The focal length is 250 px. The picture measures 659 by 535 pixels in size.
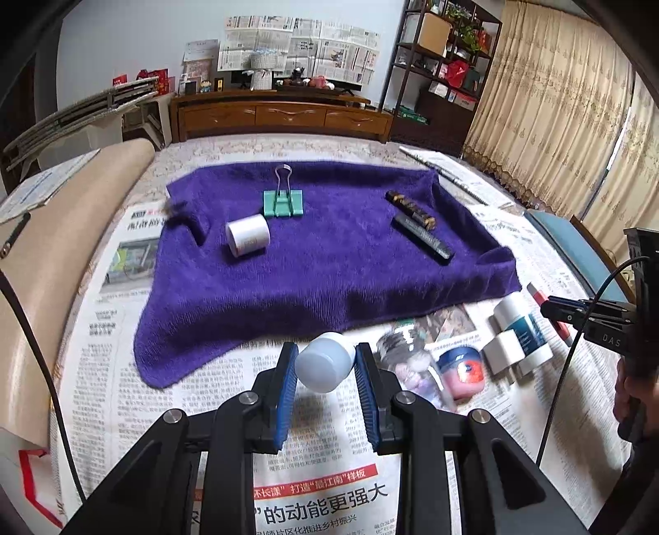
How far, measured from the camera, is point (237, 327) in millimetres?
152

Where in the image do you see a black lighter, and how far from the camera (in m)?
(424, 238), 0.254 m

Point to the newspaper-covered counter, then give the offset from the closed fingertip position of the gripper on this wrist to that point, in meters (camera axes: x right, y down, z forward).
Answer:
(205, 395), offset (-0.074, 0.032, 0.004)

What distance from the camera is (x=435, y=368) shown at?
138mm

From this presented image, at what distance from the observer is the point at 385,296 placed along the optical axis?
172 millimetres

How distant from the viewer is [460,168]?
21.84 inches

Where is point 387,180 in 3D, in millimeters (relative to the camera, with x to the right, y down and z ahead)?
(88, -151, 332)

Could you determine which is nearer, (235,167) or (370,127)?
(235,167)

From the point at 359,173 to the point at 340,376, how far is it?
28.9 centimetres

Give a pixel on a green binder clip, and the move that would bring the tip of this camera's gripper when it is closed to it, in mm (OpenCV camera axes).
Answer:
[283,202], offset (-43, -123, 121)

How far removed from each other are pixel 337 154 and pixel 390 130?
2.004 meters

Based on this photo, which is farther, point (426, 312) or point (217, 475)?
point (426, 312)

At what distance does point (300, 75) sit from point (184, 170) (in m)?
1.888

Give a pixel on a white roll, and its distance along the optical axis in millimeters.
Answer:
(246,235), 195 millimeters

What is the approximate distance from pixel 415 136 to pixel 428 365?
260.4 cm

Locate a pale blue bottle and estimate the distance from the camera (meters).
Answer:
(325, 362), 0.098 meters

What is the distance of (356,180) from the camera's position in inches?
12.60

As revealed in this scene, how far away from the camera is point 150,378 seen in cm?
12.7

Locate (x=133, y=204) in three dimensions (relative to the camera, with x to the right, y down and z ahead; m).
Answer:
(-0.253, -0.108, 0.251)

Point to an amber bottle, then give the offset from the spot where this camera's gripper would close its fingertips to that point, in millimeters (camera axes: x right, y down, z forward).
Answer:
(412,208), offset (109, -133, 166)

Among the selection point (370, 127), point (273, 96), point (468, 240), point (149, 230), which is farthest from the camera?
point (370, 127)

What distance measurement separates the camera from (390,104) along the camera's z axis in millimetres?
2005

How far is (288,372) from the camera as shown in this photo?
9.4 cm
